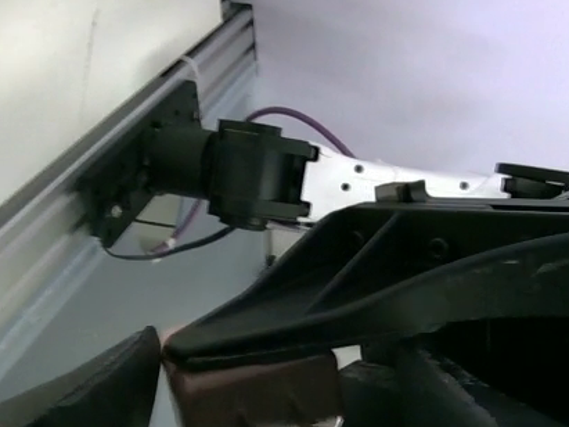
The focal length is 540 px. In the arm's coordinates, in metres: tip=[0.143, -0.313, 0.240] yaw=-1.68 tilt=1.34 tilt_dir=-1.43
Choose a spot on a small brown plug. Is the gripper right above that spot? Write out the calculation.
Small brown plug: pixel (254, 413)
Spot straight below the gripper: (278, 345)
Error right in the image ≈ -0.025 m
Error up in the image ≈ 0.002 m
Image right, in the arm's axes = (cos(yaw), sin(yaw)) = (cos(-1.68), sin(-1.68)) = (-0.109, -0.994)
Image up, in the arm's axes = (-sin(yaw), cos(yaw)) = (0.994, -0.109)
Move = error right × image right + error up × image up = -0.025 × (-0.109, -0.994) + 0.002 × (0.994, -0.109) = (0.005, 0.025) m
New position = tip + move = (0.143, -0.313) + (0.005, 0.025) = (0.148, -0.288) m
Distance to move = √(0.005² + 0.025²) = 0.025 m
Lined up (within 0.02 m)? 0.025 ≥ 0.02, so no
